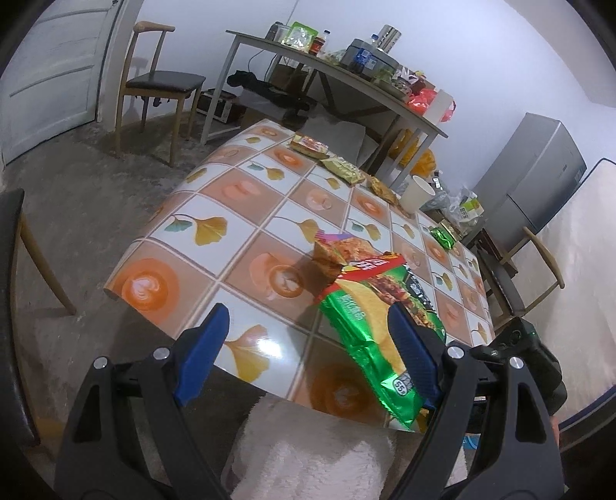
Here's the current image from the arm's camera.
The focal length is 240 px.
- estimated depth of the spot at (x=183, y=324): 17.0 cm
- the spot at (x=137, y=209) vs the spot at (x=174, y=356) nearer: the spot at (x=174, y=356)
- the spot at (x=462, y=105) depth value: 166.3 cm
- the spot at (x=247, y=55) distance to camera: 125.1 cm
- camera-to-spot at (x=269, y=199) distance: 34.1 cm
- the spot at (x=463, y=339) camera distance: 32.2 cm
